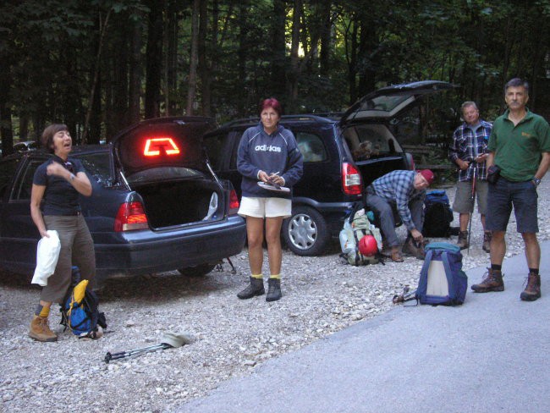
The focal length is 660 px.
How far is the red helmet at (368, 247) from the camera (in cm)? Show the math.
Edges: (368, 234), (368, 256)
True size: about 27.7 cm
Size in the image = 256 - 234 = 22 px
Distance = focal length * true size / size in the image = 660 * 27.7 / 22 = 831.0 cm
